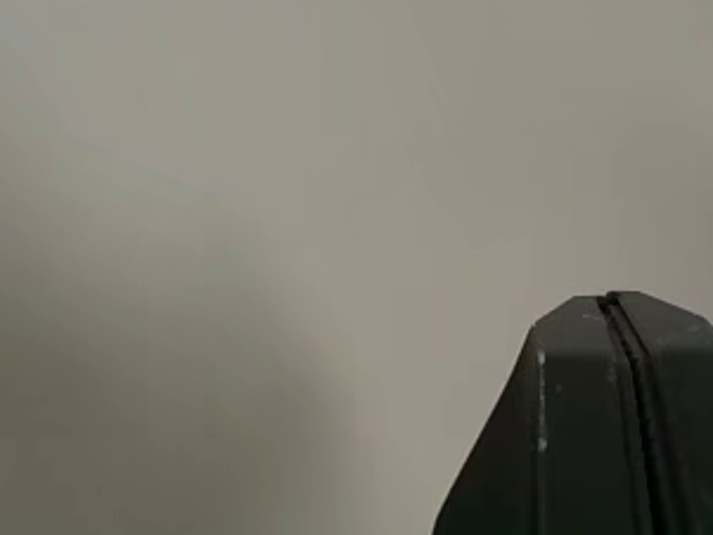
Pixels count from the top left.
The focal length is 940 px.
1. Along the viewing direction, how far away is the spot at pixel (593, 453) in cm?
around 6.5 centimetres
2. Find the depth of the spot at pixel (489, 493). Use cm.
around 6.6 centimetres
3. Guess how far the spot at pixel (550, 479) is from the lens. Use cm.
around 6.4 centimetres
4. Guess how far the spot at pixel (711, 344) is from the lens. Use cm.
around 7.3 centimetres
5. How far into the scene is the spot at pixel (654, 308), counting from the camera in cm?
around 8.1 centimetres
6. How far is the spot at pixel (489, 493) located from the spot at pixel (707, 394) in cm?
around 1.8 centimetres
7. What distance is the spot at pixel (453, 524) from the camera at in cm?
around 6.6 centimetres
